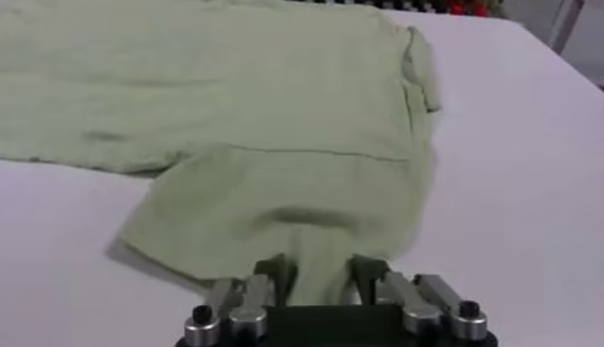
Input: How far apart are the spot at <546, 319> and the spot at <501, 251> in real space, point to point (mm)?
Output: About 54 mm
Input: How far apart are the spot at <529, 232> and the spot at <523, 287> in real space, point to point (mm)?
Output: About 57 mm
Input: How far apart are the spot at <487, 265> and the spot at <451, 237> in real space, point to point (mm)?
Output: About 31 mm
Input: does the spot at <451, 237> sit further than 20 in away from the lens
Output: No
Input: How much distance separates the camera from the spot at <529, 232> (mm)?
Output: About 304 mm
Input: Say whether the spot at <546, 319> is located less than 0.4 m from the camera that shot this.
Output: Yes
